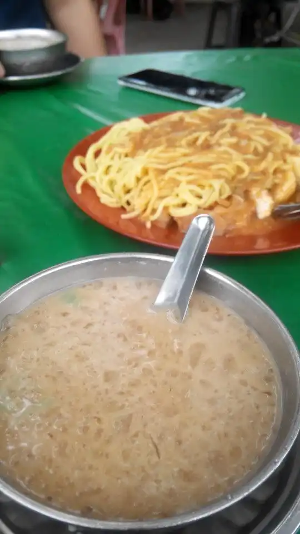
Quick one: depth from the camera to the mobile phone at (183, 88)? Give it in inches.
About 29.0 inches.
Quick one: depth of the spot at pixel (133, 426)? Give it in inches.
About 16.6 inches.
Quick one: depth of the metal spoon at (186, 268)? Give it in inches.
About 18.3 inches.
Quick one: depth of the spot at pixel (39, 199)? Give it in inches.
About 23.2 inches.
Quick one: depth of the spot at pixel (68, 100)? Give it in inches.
About 29.0 inches.
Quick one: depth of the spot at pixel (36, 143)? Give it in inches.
About 25.9 inches.
